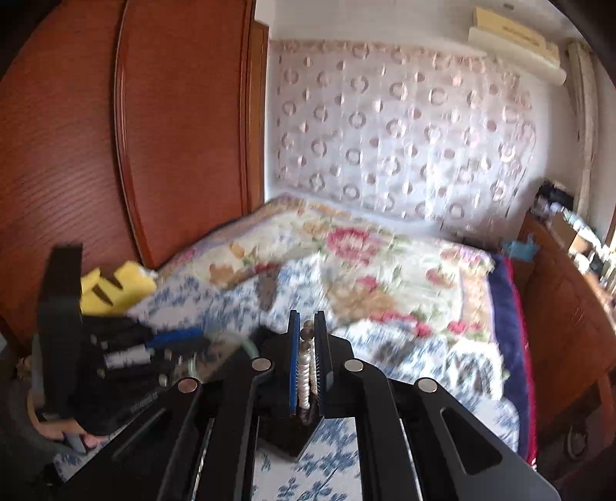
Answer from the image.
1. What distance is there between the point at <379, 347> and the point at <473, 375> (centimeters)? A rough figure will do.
My estimate is 32 centimeters.
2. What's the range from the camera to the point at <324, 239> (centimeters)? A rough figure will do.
Looks like 117 centimeters.
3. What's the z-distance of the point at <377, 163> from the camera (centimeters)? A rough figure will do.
Depth: 180 centimeters.
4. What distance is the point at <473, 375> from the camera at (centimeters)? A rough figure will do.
It's 51 centimeters away.
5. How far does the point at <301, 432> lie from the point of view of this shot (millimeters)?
Maybe 190 millimeters.
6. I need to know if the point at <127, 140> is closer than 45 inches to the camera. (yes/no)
Yes.
